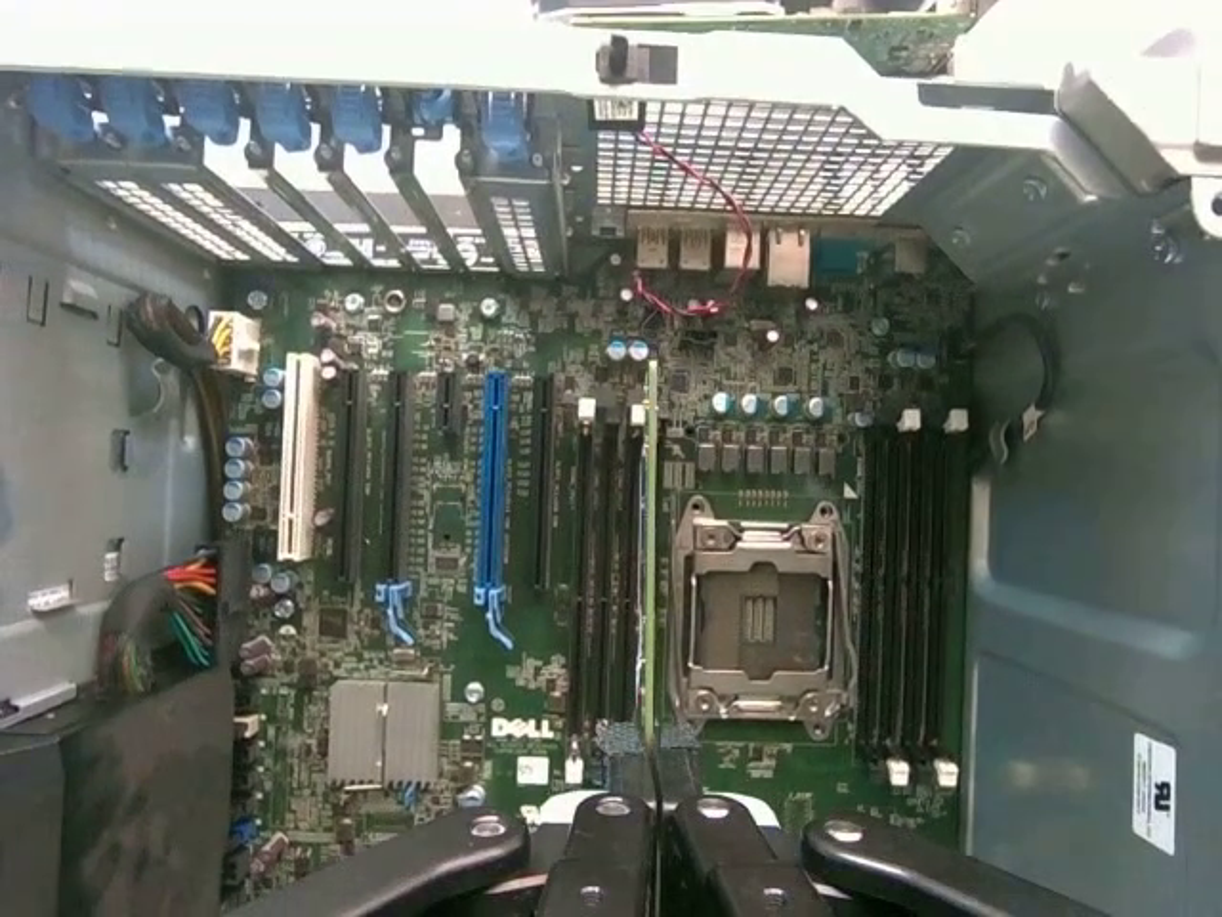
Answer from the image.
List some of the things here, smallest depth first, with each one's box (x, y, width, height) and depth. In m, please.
- multicolored cable bundle: [97, 552, 121, 143]; 0.274 m
- white expansion slot: [277, 353, 44, 209]; 0.309 m
- blue expansion slot: [474, 371, 40, 279]; 0.310 m
- black RAM slot: [336, 369, 33, 216]; 0.315 m
- black RAM slot: [388, 373, 26, 210]; 0.318 m
- black RAM slot: [531, 376, 25, 214]; 0.319 m
- black RAM slot: [605, 428, 38, 294]; 0.319 m
- black RAM slot: [592, 422, 32, 298]; 0.320 m
- black RAM slot: [565, 424, 29, 312]; 0.322 m
- green computer motherboard: [229, 248, 741, 654]; 0.322 m
- black RAM slot: [928, 434, 42, 321]; 0.325 m
- black RAM slot: [855, 432, 29, 325]; 0.325 m
- black RAM slot: [903, 432, 38, 328]; 0.326 m

